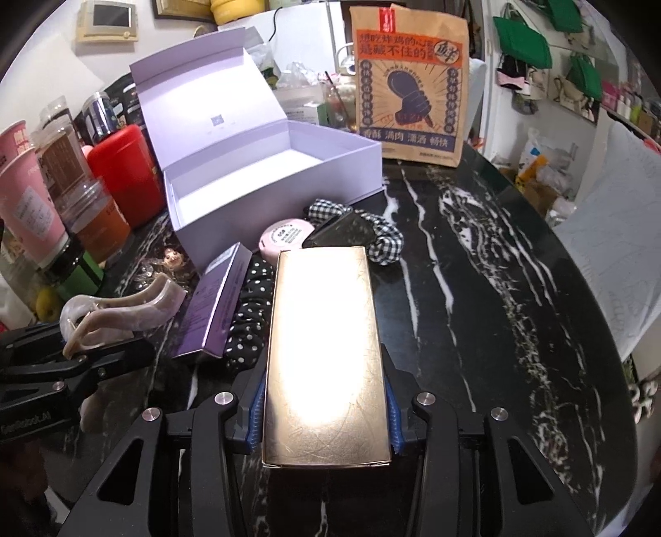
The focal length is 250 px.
Which of the two, the purple carton @ (217, 306) or the printed paper bag @ (411, 82), is further from the camera?
Answer:
The printed paper bag
What is the distance between the flat gold box @ (326, 346) and the black marble desk @ (474, 289), measured point to point? [centimeters]
Answer:
About 14.3cm
Quick one: depth of the pink round compact @ (286, 236)? [centimeters]
Answer:
About 20.7cm
